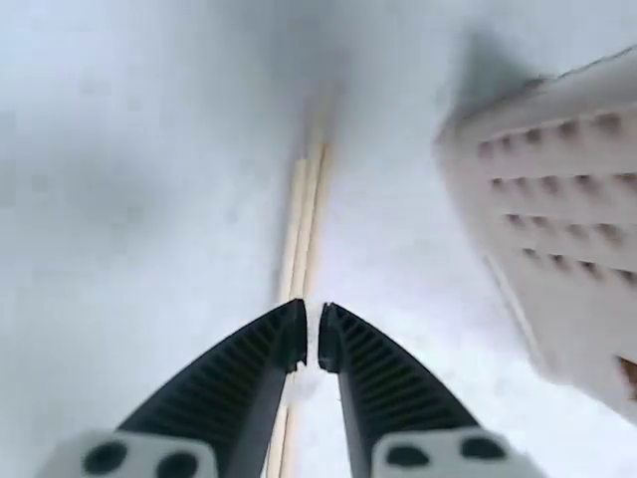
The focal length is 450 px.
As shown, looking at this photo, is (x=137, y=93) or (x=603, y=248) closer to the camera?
(x=603, y=248)

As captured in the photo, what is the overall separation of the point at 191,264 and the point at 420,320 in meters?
0.104

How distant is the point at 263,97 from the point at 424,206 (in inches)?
3.30

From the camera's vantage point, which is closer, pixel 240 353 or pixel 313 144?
pixel 240 353

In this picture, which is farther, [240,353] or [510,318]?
[510,318]

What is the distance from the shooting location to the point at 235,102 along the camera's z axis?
0.602ft

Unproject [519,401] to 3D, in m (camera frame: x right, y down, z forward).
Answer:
(0.092, 0.078, 0.217)

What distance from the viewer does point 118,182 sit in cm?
17.9

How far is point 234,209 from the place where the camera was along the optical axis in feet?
0.613

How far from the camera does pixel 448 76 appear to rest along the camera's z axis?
19.8 centimetres

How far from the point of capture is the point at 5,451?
18.1 cm

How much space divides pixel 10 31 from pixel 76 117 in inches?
1.52

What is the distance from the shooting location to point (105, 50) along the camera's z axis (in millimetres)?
174

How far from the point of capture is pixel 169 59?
178 millimetres

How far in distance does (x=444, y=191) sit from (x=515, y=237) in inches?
1.48

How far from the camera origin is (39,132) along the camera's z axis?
0.172 m

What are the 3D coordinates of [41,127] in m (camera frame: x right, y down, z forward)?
(-0.110, -0.043, 0.172)
